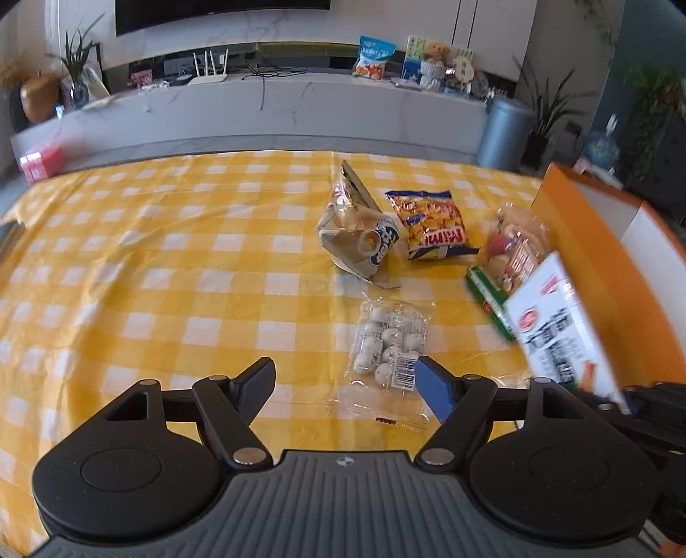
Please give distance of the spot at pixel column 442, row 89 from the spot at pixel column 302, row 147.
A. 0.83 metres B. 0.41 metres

A.

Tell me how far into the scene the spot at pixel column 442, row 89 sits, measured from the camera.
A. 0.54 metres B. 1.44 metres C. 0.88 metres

B.

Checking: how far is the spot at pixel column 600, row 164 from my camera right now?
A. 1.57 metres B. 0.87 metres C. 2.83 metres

A.

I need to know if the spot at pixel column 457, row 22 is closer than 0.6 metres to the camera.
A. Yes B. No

B.

